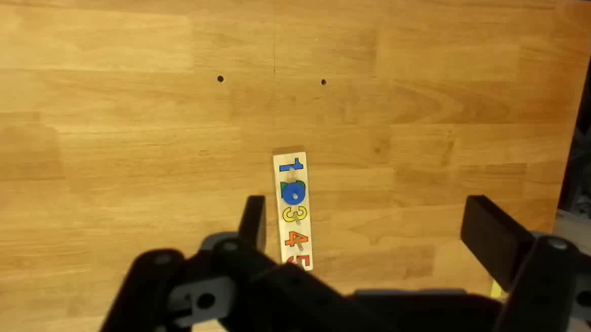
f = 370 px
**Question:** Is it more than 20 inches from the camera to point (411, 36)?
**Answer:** Yes.

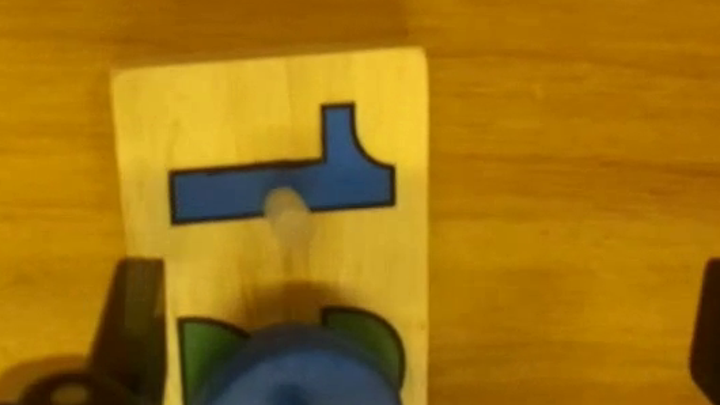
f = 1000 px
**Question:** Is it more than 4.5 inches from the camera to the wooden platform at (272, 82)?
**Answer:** Yes.

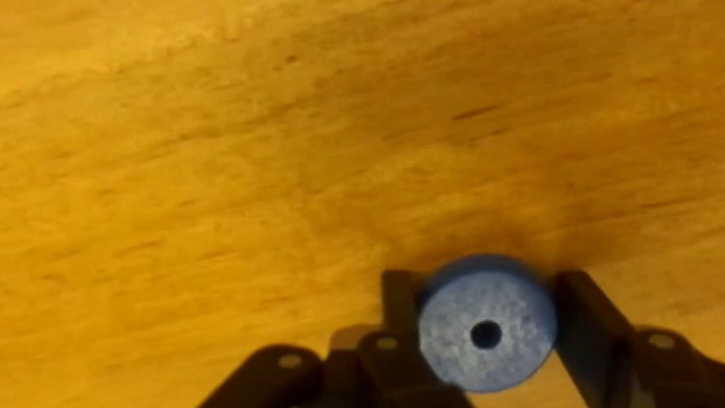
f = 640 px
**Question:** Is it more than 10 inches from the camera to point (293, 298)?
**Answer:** No.

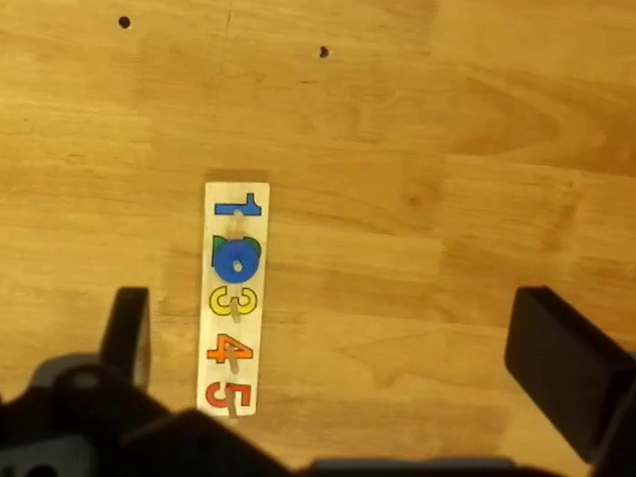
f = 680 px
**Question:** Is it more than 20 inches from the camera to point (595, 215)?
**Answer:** Yes.

